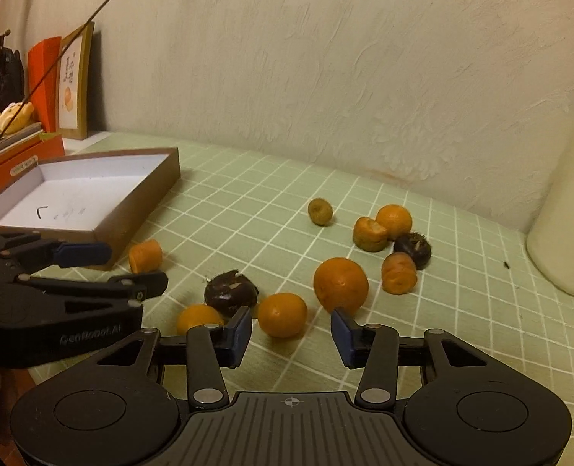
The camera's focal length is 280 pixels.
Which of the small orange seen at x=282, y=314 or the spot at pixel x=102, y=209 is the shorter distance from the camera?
small orange seen at x=282, y=314
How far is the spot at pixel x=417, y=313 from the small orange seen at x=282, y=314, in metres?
0.117
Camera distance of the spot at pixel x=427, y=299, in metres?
0.225
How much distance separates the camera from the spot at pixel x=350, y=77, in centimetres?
37.4
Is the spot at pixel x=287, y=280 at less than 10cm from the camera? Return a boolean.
False
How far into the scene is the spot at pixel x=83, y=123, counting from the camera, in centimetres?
60.5
